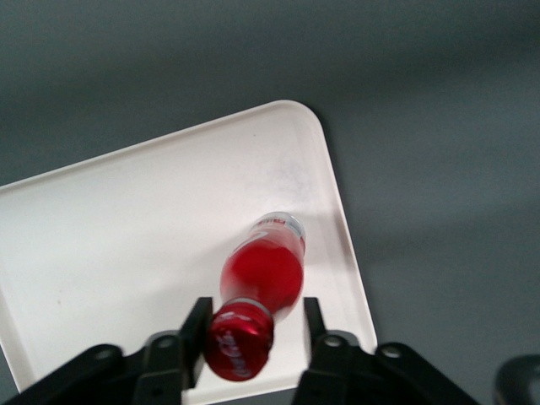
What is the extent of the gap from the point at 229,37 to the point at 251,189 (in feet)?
0.446

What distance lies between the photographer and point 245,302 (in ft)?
0.458

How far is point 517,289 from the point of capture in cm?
29.6

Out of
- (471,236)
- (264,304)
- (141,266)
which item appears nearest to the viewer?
(264,304)

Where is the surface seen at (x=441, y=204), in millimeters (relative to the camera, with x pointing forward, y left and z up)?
(291, -150, -2)

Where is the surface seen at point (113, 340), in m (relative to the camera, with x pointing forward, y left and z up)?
(0.336, 0.167, -0.144)

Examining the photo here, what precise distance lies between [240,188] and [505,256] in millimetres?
250

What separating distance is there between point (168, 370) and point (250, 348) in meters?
0.043

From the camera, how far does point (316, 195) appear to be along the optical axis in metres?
0.297

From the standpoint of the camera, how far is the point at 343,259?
0.992 ft

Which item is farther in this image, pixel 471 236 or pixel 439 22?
pixel 471 236

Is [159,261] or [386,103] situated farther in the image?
[159,261]

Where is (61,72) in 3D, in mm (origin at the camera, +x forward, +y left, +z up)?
(302, 200, 123)

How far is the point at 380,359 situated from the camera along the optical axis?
0.099m

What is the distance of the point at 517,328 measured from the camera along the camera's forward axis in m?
0.301

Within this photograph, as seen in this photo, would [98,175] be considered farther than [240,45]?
Yes

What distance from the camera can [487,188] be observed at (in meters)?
0.286

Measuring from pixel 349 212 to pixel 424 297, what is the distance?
108 mm

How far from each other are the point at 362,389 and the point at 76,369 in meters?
0.084

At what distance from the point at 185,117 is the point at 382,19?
0.192m

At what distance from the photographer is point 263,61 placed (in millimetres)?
286

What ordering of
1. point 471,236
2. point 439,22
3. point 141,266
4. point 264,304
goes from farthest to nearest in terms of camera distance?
point 141,266 → point 471,236 → point 439,22 → point 264,304

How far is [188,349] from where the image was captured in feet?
0.373
